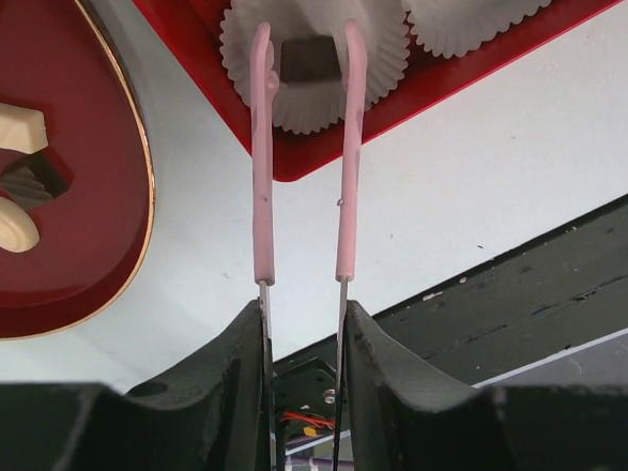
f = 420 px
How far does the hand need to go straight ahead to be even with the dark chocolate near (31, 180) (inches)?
About 3.9 in.

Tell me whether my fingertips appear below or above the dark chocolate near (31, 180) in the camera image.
Below.

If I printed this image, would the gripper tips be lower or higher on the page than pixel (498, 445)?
Higher.

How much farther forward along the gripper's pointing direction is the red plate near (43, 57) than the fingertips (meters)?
About 0.127 m.

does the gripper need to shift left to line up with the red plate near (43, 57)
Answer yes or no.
Yes.

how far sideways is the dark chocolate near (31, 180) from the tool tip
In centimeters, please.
15.4 cm to the left.

